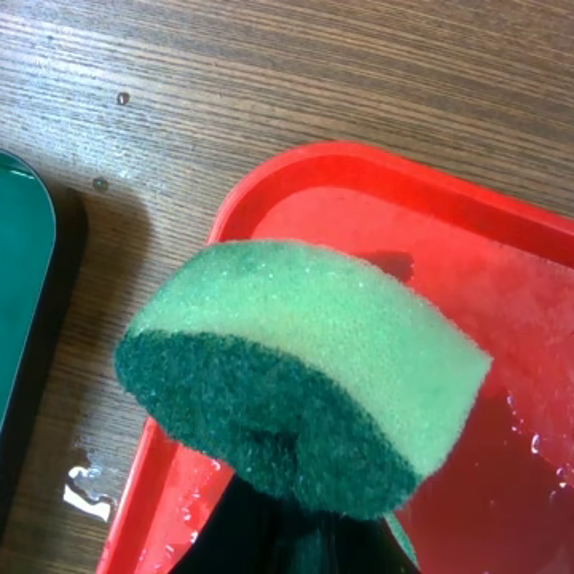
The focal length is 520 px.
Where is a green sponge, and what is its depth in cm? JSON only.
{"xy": [294, 365], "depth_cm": 6.2}
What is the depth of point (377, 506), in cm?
6.5
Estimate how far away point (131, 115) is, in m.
0.21
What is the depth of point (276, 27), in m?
0.20
